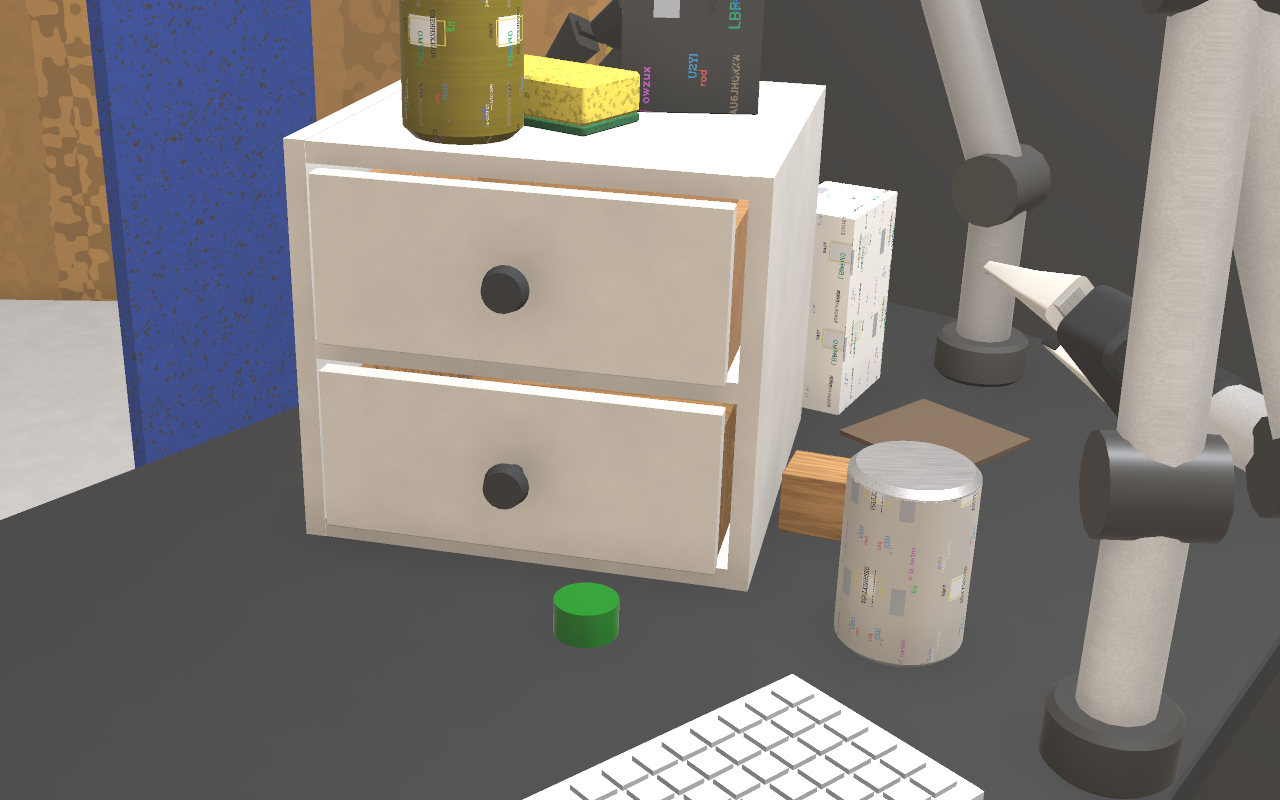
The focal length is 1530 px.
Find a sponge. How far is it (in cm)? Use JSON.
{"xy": [578, 96], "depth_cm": 91.1}
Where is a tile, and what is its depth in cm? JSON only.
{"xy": [937, 431], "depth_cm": 116.4}
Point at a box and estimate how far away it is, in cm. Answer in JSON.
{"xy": [847, 294], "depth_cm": 115.9}
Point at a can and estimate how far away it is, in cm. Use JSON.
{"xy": [906, 552], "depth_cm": 82.9}
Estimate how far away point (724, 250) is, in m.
0.846
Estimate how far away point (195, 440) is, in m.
3.134
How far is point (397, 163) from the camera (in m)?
0.881
